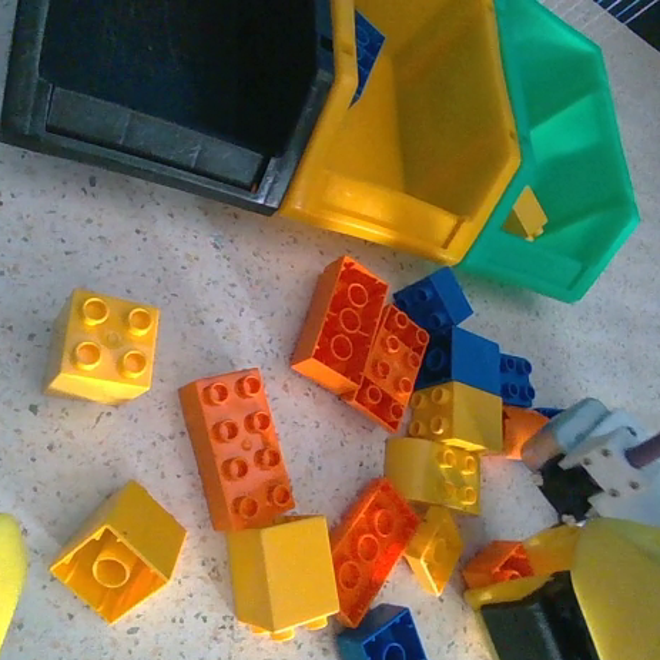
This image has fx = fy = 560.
Query: Is it accurate to tell a viewer of this photo that the blue lego located at (x=458, y=355) sits on the left side of the yellow lego located at (x=120, y=559)?
Result: no
Query: Which of the image's two halves, right or left, should you print if you want the long orange lego located at (x=224, y=406) in the print?
Result: left
Query: If you cut out the blue lego located at (x=458, y=355) and the yellow lego located at (x=120, y=559) and pasted them in a row reversing their left-to-right order, which would be leftmost, the yellow lego located at (x=120, y=559) or the blue lego located at (x=458, y=355)?
Result: the blue lego
Query: If the camera may only move in a straight line, which of the yellow lego located at (x=120, y=559) or the blue lego located at (x=458, y=355) is the longer trip to bump?
Result: the blue lego
